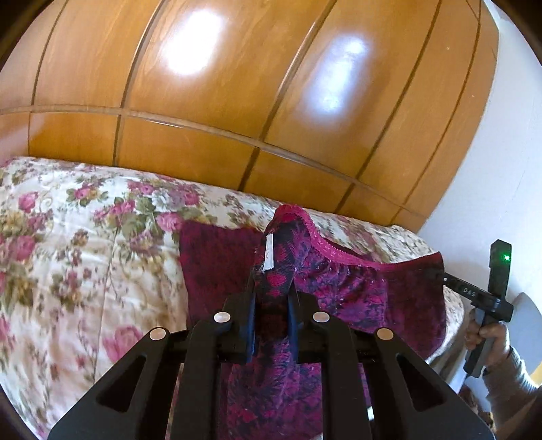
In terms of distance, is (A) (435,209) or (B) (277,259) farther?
(A) (435,209)

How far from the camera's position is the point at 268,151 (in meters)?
0.574

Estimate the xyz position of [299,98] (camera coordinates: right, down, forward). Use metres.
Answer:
(0.077, -0.333, 0.497)

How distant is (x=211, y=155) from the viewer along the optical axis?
53.7 cm

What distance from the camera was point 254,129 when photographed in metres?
0.525

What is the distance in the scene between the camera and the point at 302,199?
0.715 metres

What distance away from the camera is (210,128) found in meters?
0.490

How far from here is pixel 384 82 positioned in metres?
0.496

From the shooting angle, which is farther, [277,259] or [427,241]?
[427,241]

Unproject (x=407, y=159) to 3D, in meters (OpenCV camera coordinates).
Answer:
(0.584, -0.262, 0.725)

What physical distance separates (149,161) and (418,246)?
46.24 inches

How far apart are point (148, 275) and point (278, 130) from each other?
1.574 ft

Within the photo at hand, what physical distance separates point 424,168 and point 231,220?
0.929 m

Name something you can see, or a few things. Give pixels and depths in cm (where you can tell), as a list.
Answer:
- wooden panelled wardrobe (237, 84): 43.6 cm
- floral bedspread (84, 257)
- small white label (269, 252): 11.1 cm
- white wall (502, 168)

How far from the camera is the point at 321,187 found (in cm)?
70.7

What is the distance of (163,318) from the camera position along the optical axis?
21.2cm

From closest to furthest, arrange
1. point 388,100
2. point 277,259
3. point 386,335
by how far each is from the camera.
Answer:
point 386,335, point 277,259, point 388,100

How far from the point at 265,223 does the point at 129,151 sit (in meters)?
0.422
